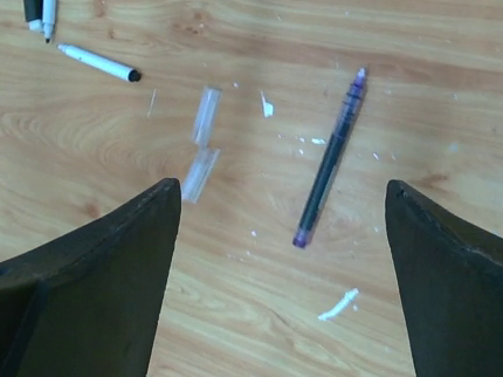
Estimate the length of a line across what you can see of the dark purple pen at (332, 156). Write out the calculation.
Physical size ~ 12.1 cm
Endpoints: (299, 247), (365, 68)
Size in pixels = sqrt((365 - 299)**2 + (247 - 68)**2) = 191 px
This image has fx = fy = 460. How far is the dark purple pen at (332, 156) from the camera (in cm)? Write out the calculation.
Distance from the camera = focal length * physical size / size in pixels = 460 * 12.1 / 191 = 29.1 cm
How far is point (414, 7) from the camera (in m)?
0.273
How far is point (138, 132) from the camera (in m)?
0.346
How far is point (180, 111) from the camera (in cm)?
33.2
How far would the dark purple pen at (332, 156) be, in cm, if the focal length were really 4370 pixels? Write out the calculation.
Distance from the camera = focal length * physical size / size in pixels = 4370 * 12.1 / 191 = 276.8 cm
